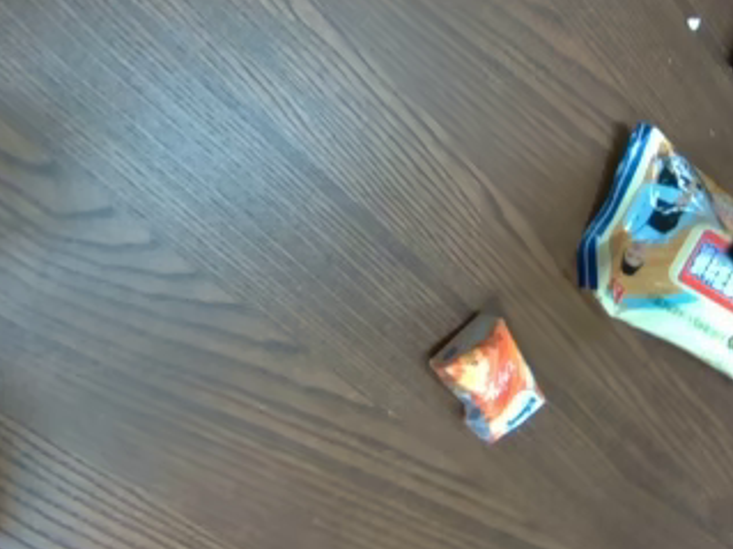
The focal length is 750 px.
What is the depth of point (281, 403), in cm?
46.0
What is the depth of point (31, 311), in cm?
39.3
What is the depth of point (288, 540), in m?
0.475
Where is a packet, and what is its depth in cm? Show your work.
Position in the image: (662, 279)
Edge pixels: (655, 334), (732, 198)
Span in pixels = √((732 − 655)² + (334 − 198)²) = 156 px
True span ≈ 11.7 cm
Distance = focal length × true span / span in pixels = 750 × 11.7 / 156 = 56.2 cm
